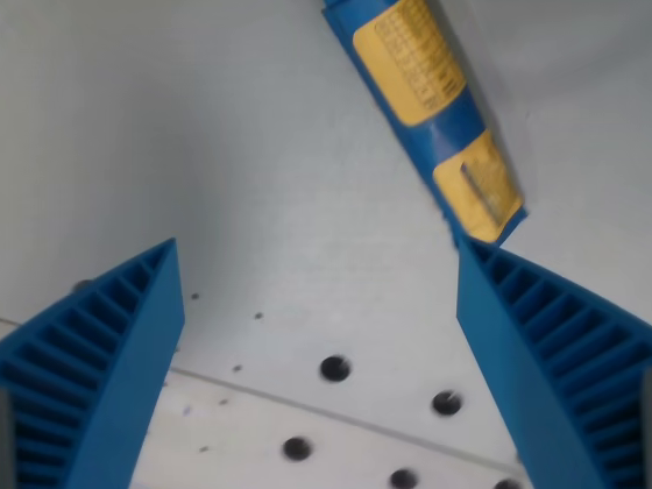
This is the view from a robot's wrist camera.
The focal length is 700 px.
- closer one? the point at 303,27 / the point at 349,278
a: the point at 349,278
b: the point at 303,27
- b: the point at 303,27
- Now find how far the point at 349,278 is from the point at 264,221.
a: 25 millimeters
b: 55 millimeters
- b: 55 millimeters
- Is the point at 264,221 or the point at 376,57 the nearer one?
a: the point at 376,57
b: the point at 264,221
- a: the point at 376,57
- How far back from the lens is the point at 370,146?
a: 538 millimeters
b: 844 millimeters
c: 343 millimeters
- c: 343 millimeters
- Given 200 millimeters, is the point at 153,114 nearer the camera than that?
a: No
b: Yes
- a: No
